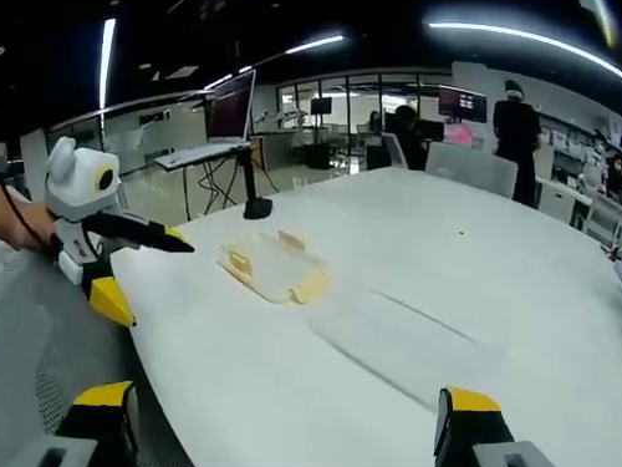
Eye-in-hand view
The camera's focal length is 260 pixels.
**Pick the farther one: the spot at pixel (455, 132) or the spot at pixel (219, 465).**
The spot at pixel (455, 132)

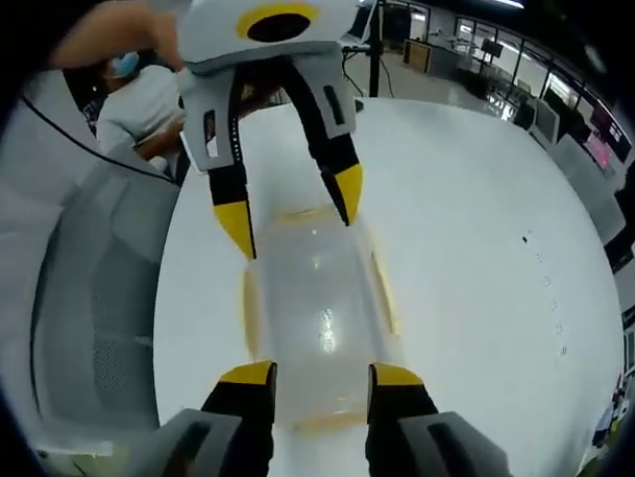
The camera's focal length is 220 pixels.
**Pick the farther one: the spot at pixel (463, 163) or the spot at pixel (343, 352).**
The spot at pixel (463, 163)

